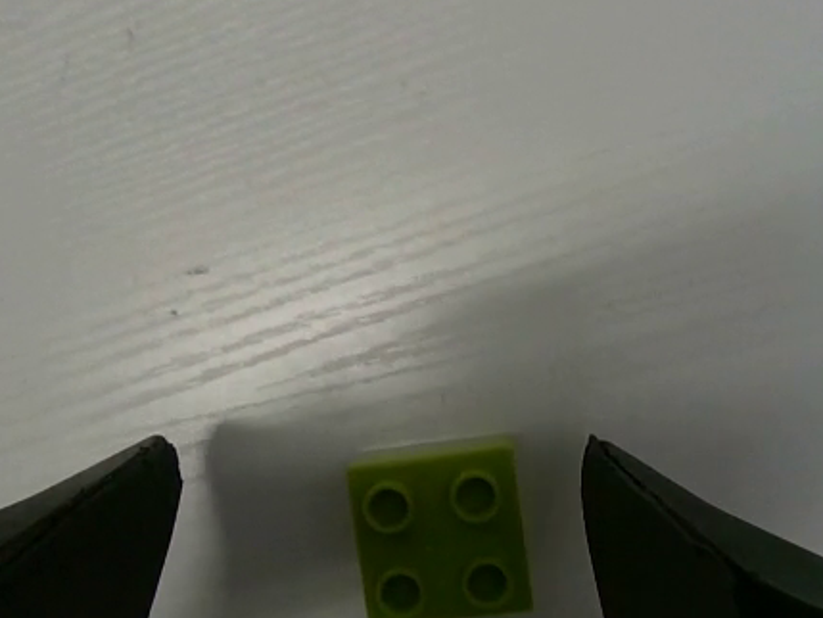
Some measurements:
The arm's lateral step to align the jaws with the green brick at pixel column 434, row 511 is 1 cm right.
